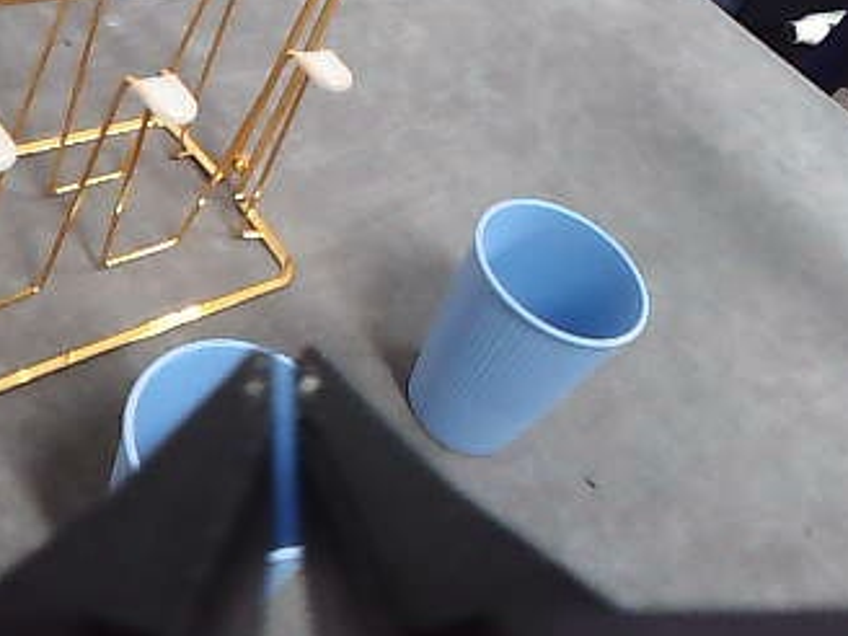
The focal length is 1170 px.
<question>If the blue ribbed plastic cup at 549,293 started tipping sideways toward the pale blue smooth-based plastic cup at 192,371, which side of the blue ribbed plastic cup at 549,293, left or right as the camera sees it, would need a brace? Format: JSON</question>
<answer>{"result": "left"}</answer>
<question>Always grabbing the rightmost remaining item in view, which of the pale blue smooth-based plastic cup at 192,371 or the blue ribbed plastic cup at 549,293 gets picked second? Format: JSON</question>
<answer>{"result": "the pale blue smooth-based plastic cup"}</answer>
